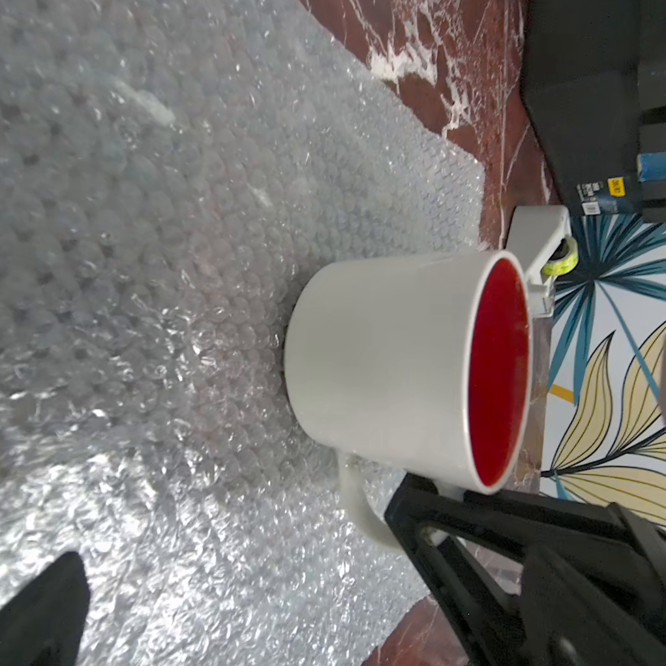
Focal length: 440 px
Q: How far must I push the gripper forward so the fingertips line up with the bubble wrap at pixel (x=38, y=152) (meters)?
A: 0.059 m
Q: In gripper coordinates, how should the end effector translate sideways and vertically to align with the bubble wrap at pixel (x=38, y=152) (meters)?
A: left by 0.070 m; up by 0.073 m
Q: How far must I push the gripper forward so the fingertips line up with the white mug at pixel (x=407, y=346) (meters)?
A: 0.067 m
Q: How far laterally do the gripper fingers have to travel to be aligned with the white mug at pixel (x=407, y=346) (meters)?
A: right by 0.036 m
